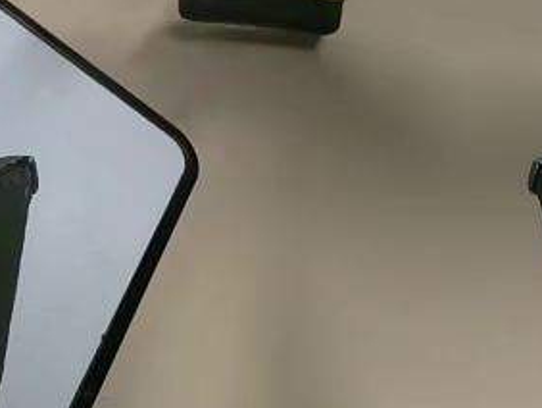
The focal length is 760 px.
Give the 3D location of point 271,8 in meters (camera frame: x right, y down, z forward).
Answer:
(0.000, -0.087, 0.336)

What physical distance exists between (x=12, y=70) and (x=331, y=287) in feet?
0.383

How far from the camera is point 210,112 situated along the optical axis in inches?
12.45

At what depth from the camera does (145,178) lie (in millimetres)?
211

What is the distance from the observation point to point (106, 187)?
0.201 meters

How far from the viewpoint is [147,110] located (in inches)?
8.90

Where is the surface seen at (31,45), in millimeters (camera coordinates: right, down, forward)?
(-68, -45, 212)

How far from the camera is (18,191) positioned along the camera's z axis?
0.321 ft

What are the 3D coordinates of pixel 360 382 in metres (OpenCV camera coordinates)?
(0.024, 0.049, 0.218)

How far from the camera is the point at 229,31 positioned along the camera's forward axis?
0.367 metres

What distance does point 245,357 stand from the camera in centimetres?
22.6

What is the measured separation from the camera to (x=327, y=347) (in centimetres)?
22.8

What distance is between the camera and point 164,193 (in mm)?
213
